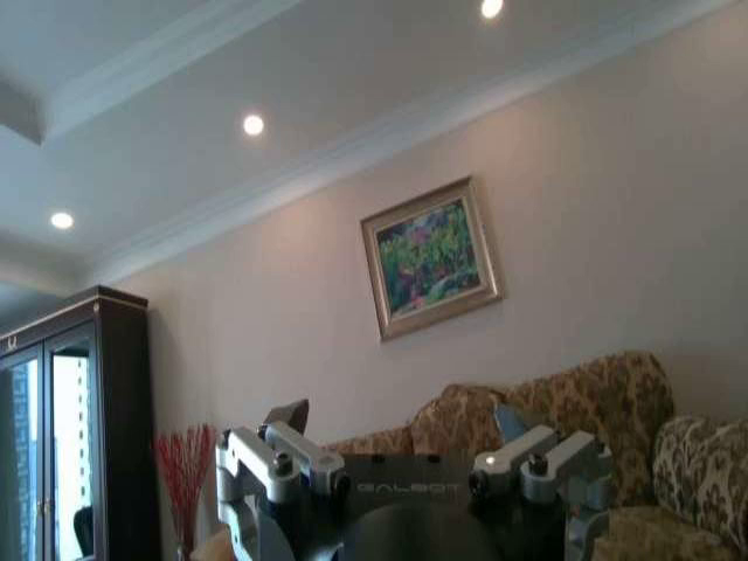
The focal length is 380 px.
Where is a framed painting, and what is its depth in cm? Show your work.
Pixel: (430, 256)
Edges: (371, 277), (487, 238)
Span in pixels = sqrt((487 - 371)^2 + (277 - 238)^2) = 122 px
True span: about 79.1 cm
Distance from the camera = focal length * true span / span in pixels = 380 * 79.1 / 122 = 246.4 cm
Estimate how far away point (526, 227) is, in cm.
242.0
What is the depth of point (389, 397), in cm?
245.5
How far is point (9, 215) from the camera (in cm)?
256.3
